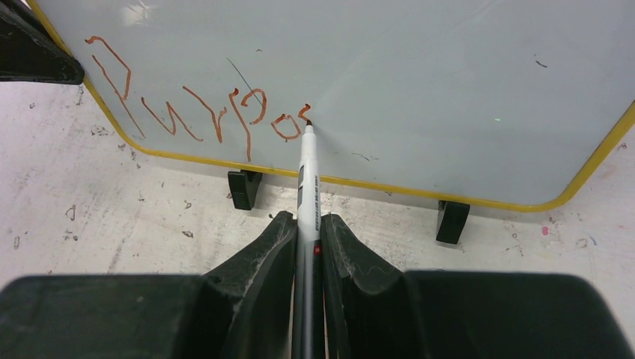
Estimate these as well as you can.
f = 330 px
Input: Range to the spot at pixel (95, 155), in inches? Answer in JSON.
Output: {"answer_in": 11.9}
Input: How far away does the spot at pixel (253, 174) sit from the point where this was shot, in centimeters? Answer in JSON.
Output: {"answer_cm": 23.8}
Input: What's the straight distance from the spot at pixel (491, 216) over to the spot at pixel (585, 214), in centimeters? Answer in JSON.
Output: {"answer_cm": 5.3}
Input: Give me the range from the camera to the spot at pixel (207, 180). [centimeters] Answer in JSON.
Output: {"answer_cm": 26.6}
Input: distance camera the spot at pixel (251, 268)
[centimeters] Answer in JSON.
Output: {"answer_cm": 8.1}
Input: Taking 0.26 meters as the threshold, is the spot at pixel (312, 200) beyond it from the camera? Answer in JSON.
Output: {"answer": false}
